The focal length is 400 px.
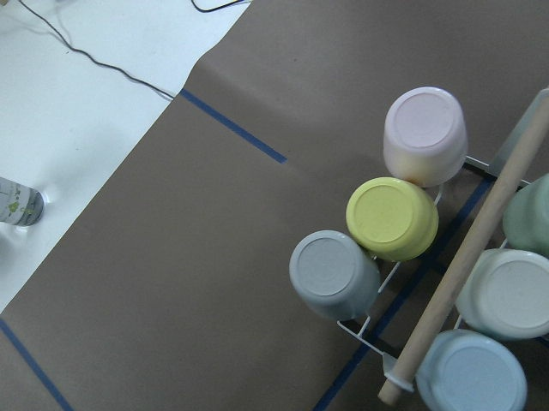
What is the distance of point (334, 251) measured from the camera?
30.3 cm

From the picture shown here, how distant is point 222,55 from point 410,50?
0.251 m

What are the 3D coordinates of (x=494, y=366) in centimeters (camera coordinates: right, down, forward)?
(14.1, 10.2, 25.5)

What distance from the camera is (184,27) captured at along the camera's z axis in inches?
28.55

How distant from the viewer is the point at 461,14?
1.617 feet

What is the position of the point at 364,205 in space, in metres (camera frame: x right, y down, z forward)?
(0.070, -0.001, 0.307)

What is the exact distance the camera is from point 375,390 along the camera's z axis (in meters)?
0.414

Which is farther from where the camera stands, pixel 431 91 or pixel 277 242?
pixel 277 242

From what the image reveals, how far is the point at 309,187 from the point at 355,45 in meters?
0.198

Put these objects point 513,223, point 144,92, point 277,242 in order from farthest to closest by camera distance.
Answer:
point 144,92 → point 277,242 → point 513,223

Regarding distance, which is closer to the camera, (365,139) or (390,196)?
(390,196)

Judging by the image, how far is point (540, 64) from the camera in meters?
0.456

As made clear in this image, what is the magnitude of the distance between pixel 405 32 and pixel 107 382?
0.571 meters

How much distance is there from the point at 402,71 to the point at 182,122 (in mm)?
296

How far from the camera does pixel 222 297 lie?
476mm

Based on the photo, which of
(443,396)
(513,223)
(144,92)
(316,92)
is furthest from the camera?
(144,92)

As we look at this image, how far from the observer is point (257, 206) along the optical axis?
0.494 meters

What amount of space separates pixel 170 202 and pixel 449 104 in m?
0.356

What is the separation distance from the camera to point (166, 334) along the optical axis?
1.578ft

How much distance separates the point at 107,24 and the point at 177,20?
0.152 metres

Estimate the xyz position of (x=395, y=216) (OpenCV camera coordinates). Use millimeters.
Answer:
(90, 7, 297)

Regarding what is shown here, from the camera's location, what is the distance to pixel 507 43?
471 millimetres

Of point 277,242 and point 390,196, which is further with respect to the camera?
point 277,242
